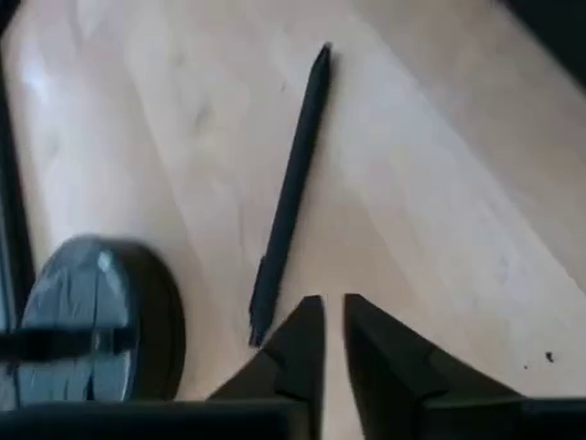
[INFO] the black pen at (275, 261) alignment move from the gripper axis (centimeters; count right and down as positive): (-1.8, 2.2)
